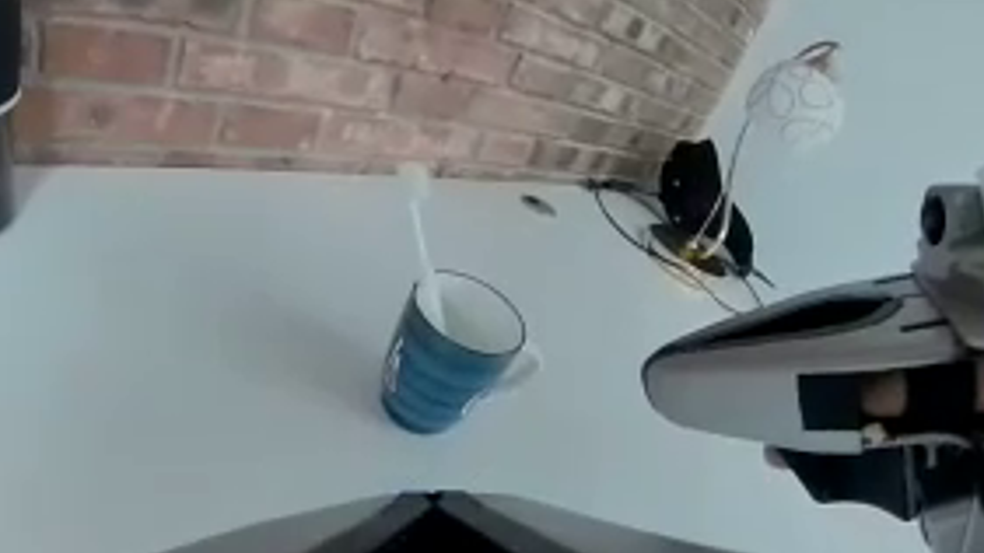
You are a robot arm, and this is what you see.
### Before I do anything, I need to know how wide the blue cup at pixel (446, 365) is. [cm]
9.9 cm.

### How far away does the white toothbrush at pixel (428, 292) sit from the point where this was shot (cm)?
32.2 cm.

